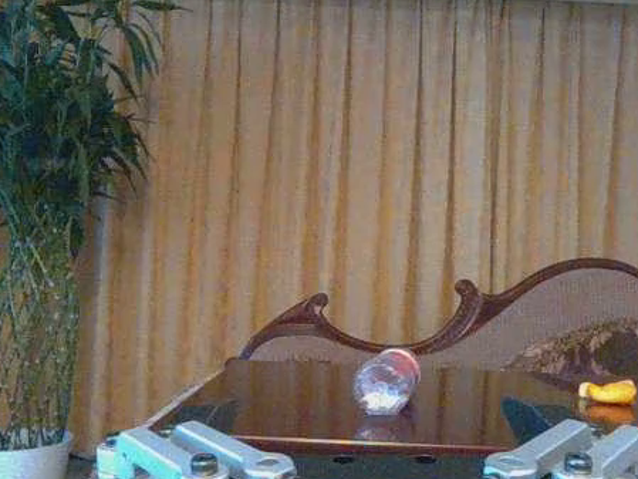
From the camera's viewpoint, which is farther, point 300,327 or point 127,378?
point 127,378

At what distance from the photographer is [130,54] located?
9.160ft

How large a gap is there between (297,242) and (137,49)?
107.0 cm

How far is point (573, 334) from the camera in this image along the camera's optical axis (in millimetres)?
1859

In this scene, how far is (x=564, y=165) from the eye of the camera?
8.900 ft

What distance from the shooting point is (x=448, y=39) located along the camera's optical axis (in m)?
2.748

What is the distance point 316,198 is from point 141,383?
1207mm

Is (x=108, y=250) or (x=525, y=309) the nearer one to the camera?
(x=525, y=309)

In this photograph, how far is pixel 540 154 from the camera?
2732mm

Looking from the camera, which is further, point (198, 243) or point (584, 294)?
point (198, 243)

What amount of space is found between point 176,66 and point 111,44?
1.076 feet

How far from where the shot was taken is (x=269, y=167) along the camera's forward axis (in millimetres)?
2742

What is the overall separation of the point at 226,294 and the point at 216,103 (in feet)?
3.041

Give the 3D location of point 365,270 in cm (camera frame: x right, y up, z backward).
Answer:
(22.8, -15.3, -268.4)

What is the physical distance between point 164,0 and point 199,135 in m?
0.659

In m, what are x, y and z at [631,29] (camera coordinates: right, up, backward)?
(1.549, 1.040, -2.761)

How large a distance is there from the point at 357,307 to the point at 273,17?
57.57 inches

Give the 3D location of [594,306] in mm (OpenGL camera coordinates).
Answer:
(1040, -252, -2047)

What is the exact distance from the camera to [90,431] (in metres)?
2.631

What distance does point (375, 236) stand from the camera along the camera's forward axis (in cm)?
269.3

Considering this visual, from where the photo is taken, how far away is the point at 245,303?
2706mm
